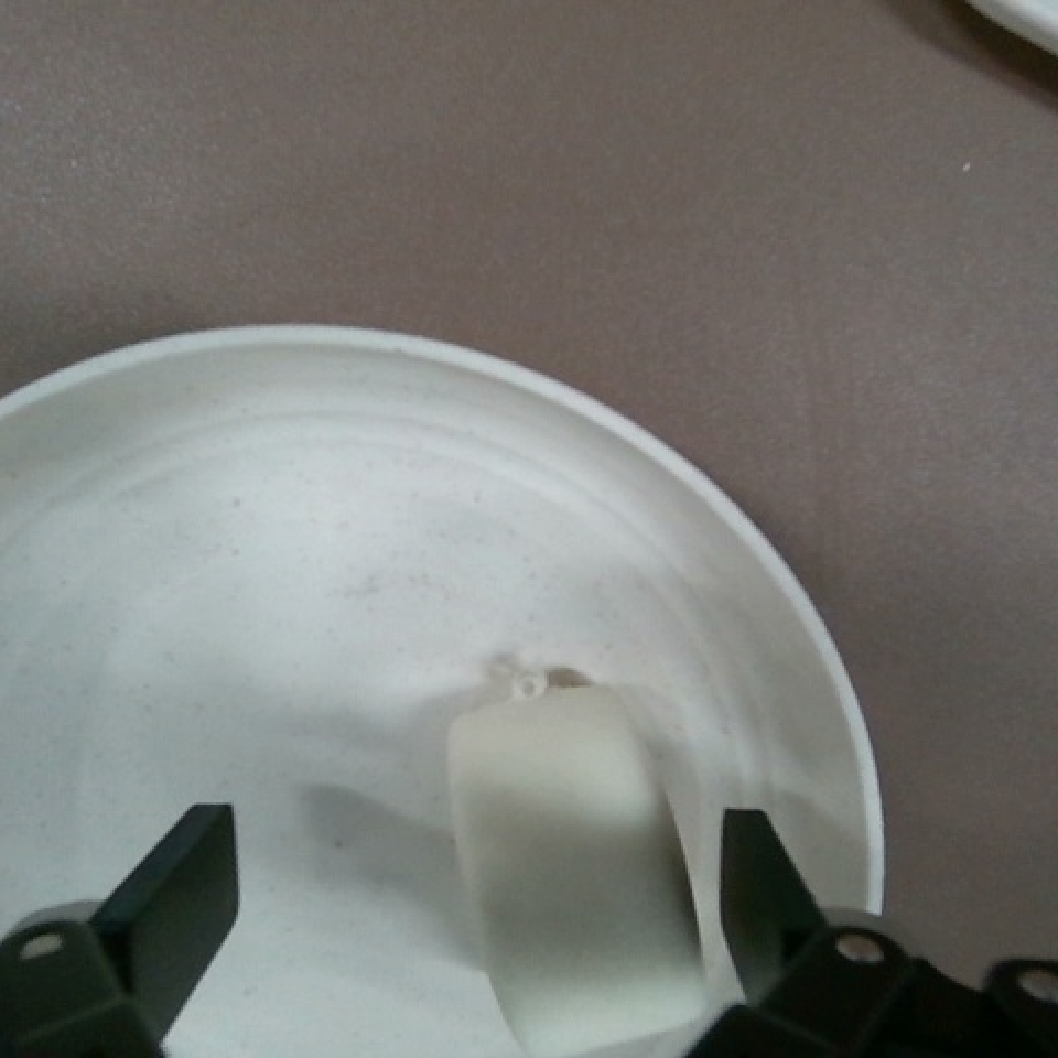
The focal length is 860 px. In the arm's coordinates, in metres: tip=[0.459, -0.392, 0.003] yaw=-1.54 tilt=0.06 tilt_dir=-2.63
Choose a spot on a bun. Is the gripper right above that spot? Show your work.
Bun: pixel (569, 862)
Spot straight below the gripper: (477, 861)
Error right in the image ≈ 0.016 m
Error up in the image ≈ 0.013 m
Image right, in the arm's axes = (cos(yaw), sin(yaw)) = (cos(-1.54), sin(-1.54)) = (0.031, -1.000)
Image up, in the arm's axes = (-sin(yaw), cos(yaw)) = (1.000, 0.031)
Move = error right · image right + error up · image up = 0.016 · (0.031, -1.000) + 0.013 · (1.000, 0.031) = (0.013, -0.016) m
Goal = tip + move = (0.459, -0.392) + (0.013, -0.016) = (0.472, -0.408) m
Length of the move = √(0.013² + (-0.016)²) = 0.021 m
Lined up (within 0.02 m)? 0.021 ≥ 0.02, so no
